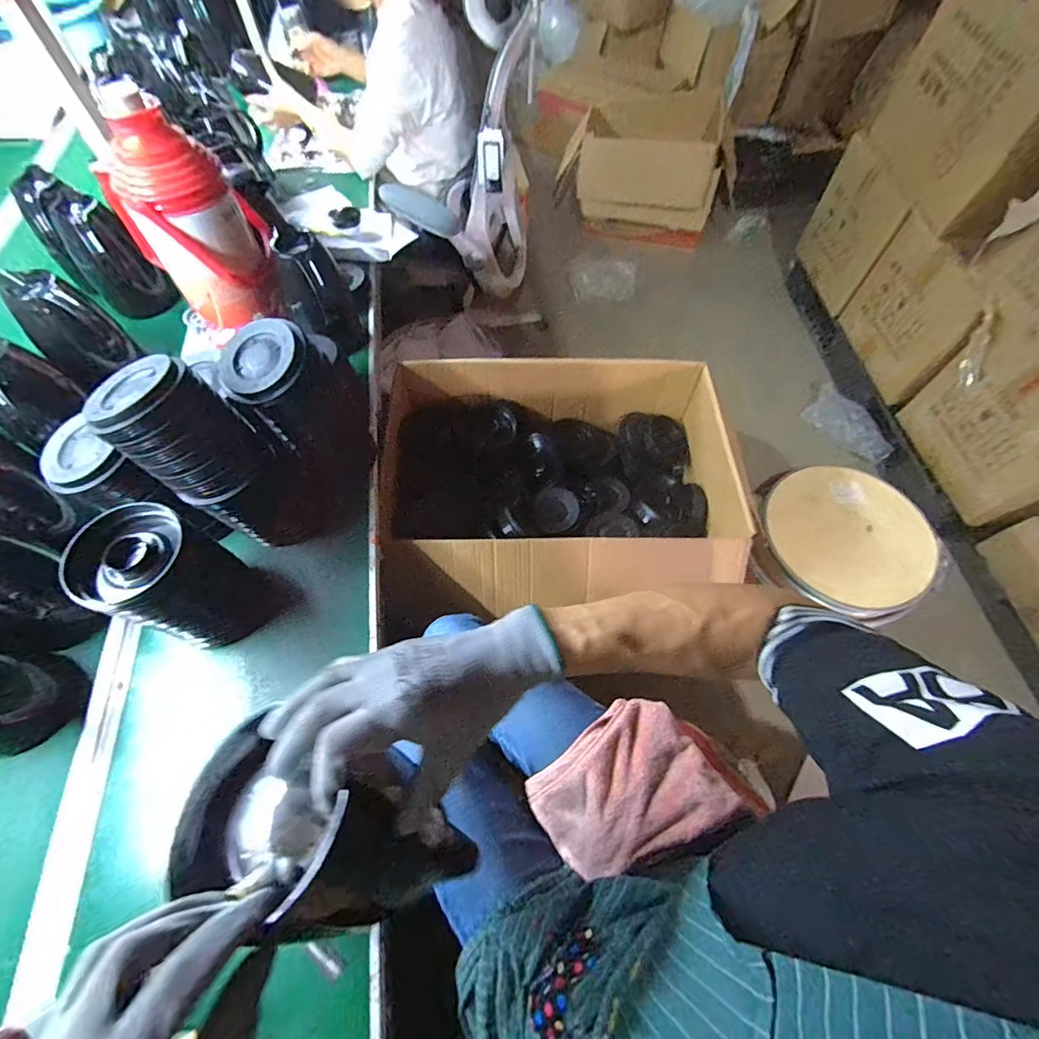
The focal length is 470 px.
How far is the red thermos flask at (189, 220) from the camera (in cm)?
75.5
